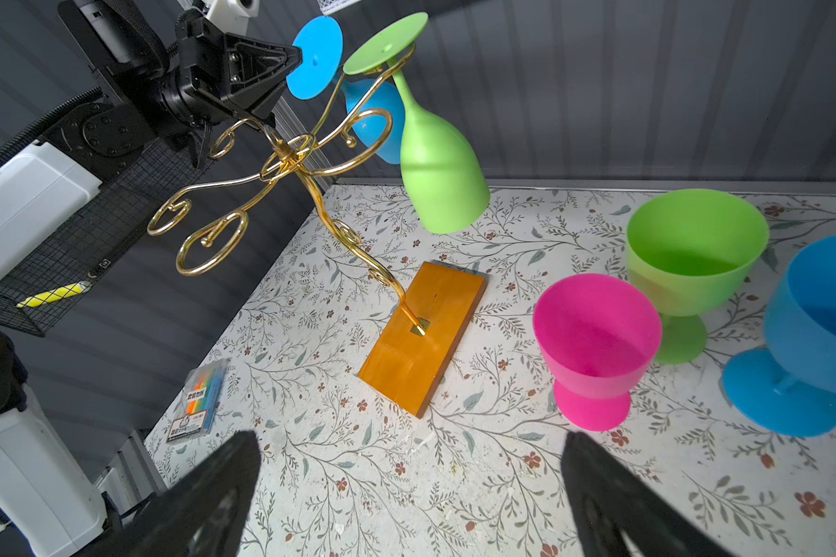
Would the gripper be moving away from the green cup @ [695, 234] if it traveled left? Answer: yes
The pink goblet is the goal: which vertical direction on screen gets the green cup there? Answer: down
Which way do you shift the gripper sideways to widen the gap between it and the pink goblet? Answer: left
